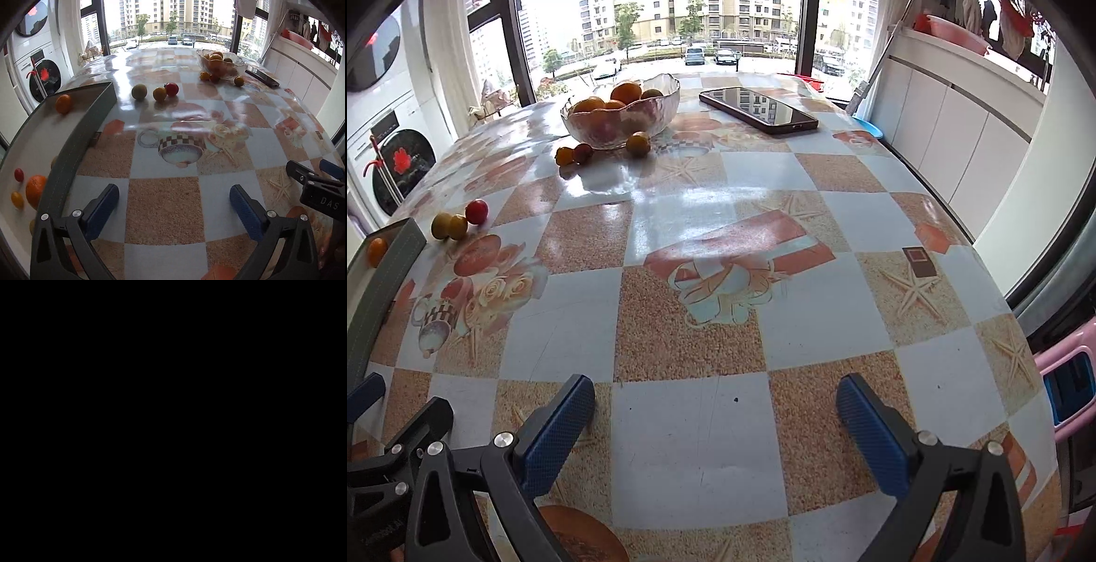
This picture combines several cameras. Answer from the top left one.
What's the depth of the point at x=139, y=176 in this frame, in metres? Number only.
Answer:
0.121
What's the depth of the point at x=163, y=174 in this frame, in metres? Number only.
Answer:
0.123
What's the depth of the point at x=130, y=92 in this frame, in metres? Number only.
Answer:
0.216
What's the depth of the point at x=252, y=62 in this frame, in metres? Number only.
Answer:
0.409
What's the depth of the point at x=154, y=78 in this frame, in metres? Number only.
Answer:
0.252
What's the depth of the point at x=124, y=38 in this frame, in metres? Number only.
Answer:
1.962
